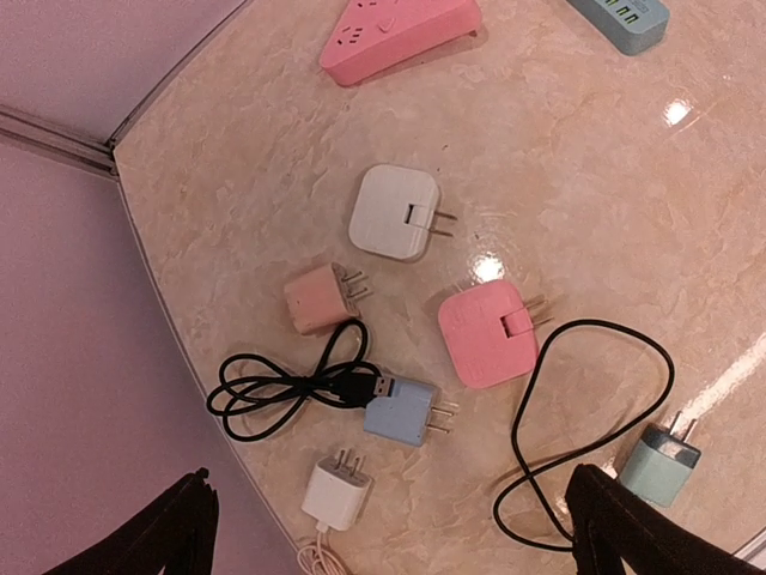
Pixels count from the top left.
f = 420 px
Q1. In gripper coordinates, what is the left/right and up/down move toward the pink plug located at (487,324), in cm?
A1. You'd move 6.7 cm right and 5.2 cm down.

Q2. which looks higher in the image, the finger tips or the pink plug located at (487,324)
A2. In the image, the pink plug located at (487,324) appears higher than the finger tips.

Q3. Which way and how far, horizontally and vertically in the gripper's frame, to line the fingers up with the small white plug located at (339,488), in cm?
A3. It's 3.3 cm left and 16.8 cm down.

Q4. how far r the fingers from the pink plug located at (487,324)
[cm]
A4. Something like 18.9 cm.

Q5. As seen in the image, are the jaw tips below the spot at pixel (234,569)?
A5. No.

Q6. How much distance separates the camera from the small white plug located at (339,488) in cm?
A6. Its depth is about 28.4 cm.

